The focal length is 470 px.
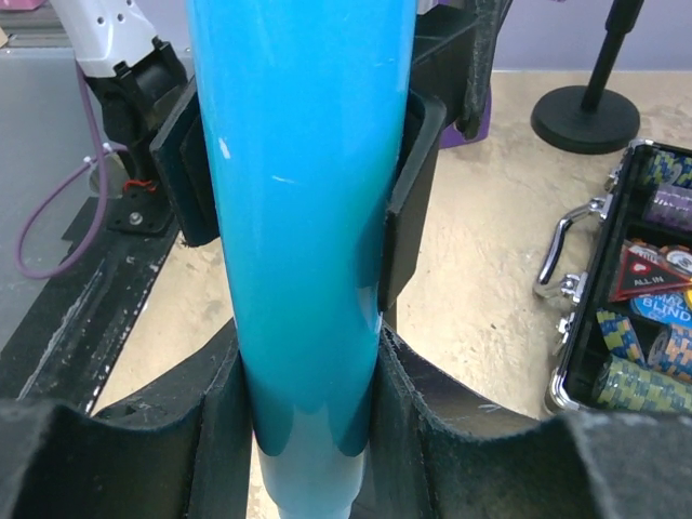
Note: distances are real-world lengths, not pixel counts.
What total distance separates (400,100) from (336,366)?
0.054 meters

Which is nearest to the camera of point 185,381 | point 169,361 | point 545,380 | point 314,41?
point 314,41

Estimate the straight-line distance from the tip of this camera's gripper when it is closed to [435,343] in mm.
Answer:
262

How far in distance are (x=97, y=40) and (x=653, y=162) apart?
1.659 feet

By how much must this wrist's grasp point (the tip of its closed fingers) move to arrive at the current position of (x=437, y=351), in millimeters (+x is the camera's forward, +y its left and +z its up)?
(239, -85, -47)

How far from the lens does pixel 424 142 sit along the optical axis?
0.092 meters

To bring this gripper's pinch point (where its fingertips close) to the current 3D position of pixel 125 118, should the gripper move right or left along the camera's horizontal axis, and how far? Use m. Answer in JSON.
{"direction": "left", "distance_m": 0.202}

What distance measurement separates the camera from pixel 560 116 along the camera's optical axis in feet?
1.760

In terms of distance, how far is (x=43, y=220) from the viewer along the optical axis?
1.675 feet

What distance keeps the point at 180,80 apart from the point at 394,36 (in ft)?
1.489

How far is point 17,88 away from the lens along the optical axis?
0.700m

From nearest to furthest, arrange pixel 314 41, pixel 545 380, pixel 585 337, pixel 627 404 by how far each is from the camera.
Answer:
1. pixel 314 41
2. pixel 627 404
3. pixel 585 337
4. pixel 545 380

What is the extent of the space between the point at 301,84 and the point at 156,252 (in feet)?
1.470

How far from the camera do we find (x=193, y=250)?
47.4 centimetres

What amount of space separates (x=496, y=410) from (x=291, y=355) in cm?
4.0

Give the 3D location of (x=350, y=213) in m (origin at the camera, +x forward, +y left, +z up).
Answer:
(0.081, -0.001, 0.008)

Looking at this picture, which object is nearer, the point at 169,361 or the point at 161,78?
the point at 169,361

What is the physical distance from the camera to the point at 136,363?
39.7 cm

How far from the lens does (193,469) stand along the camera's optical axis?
0.065 m

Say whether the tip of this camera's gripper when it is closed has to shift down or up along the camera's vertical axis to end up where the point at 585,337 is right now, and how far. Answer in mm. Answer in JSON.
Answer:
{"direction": "down", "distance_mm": 28}

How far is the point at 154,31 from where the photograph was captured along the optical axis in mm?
428

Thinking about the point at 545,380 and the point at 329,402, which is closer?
the point at 329,402

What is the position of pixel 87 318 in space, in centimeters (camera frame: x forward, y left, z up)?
(42.5, 24.4, -5.6)

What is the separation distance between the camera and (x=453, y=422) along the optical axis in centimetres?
6.7

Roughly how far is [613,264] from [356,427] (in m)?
0.352

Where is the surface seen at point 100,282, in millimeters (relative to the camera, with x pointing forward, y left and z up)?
(451, 245, -23)

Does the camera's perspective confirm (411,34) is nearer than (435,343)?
Yes
